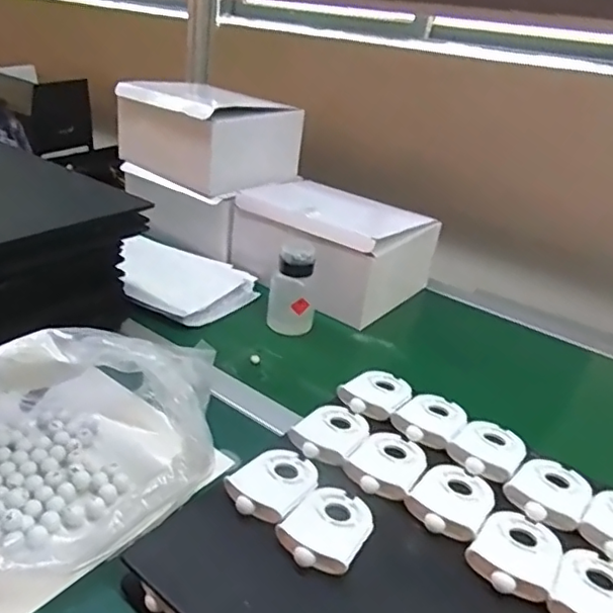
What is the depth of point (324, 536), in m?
0.483
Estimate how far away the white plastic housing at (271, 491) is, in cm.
53.2
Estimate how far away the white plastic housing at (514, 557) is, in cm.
48.2
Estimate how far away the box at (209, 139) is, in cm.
104.5
